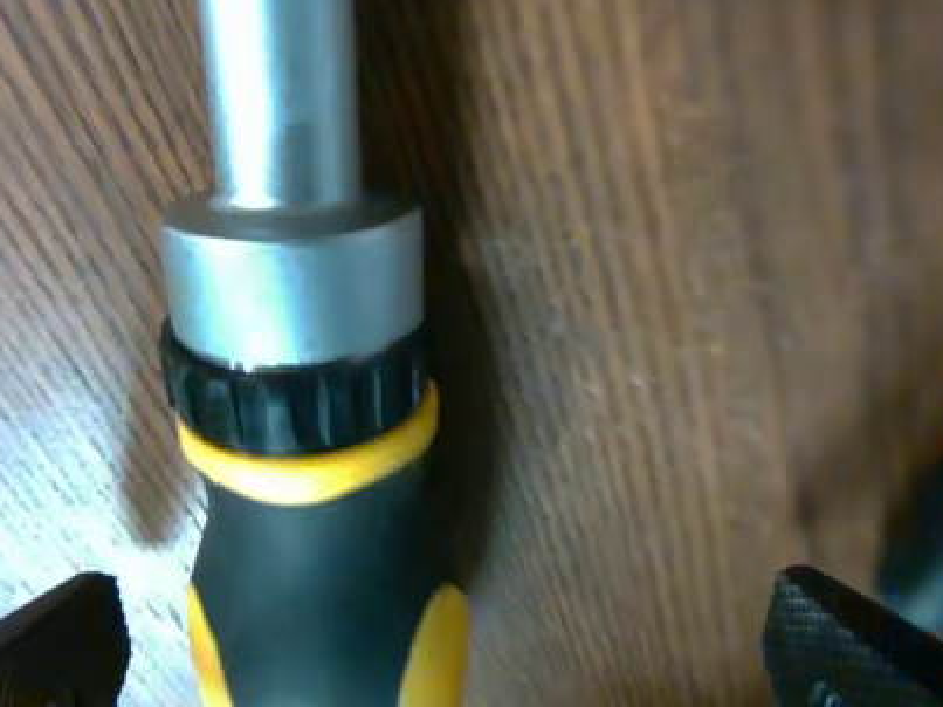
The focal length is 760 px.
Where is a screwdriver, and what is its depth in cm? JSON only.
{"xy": [326, 602], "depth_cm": 7.1}
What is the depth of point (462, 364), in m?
0.090
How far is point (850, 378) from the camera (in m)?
0.093
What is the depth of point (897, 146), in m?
0.078
